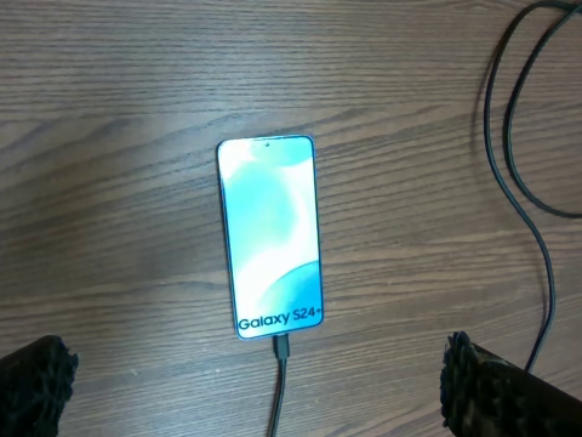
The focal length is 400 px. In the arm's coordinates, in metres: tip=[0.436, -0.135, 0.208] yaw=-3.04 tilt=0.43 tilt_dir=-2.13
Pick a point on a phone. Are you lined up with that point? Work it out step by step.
Phone: at (264, 164)
Going straight down, the gripper lands at: (184, 229)
Offset right in the image: about 0.059 m
Offset up in the image: about 0.049 m
Image right, in the arm's axes = (cos(yaw), sin(yaw)) = (cos(-3.04), sin(-3.04)) = (-0.995, -0.101)
Image up, in the arm's axes = (-sin(yaw), cos(yaw)) = (0.101, -0.995)
Move = offset right * image right + offset up * image up = 0.059 * (-0.995, -0.101) + 0.049 * (0.101, -0.995) = (-0.054, -0.055) m
Goal = tip + move = (0.436, -0.135) + (-0.054, -0.055) = (0.382, -0.190) m
Length of the move = sqrt((-0.054)^2 + (-0.055)^2) = 0.077 m
Lined up (within 0.02 m)? 0.077 >= 0.02, so no
